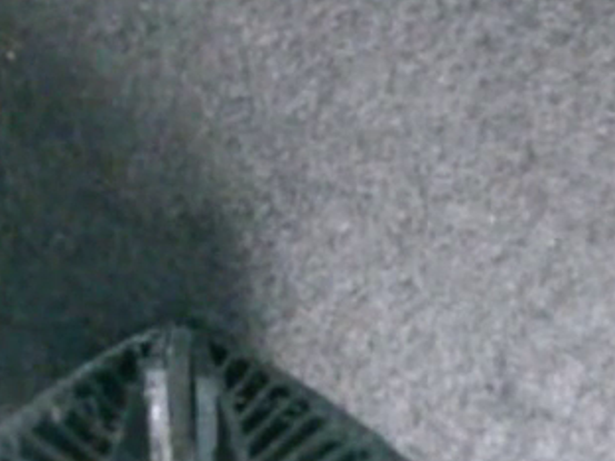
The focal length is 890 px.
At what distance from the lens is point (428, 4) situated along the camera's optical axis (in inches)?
5.17

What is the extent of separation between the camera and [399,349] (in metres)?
0.131

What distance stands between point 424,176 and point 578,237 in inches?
1.00

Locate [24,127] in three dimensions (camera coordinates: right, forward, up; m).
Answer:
(-0.040, 0.124, 0.015)

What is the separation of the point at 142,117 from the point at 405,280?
0.145 ft

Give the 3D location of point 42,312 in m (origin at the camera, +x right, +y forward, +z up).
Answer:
(-0.038, 0.127, -0.012)

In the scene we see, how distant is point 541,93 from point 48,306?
0.078 metres

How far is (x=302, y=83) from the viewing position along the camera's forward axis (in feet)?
0.417

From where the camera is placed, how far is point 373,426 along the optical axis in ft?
0.430

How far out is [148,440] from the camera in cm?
12.2

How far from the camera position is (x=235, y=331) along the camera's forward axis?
128 mm

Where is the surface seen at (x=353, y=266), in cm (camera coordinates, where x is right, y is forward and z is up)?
(0.6, 12.8, -0.5)

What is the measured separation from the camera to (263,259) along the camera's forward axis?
12.6cm

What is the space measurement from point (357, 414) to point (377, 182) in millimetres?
33

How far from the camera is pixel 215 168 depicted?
12.5 cm

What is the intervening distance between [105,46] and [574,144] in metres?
0.070

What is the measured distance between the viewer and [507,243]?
13.6 cm
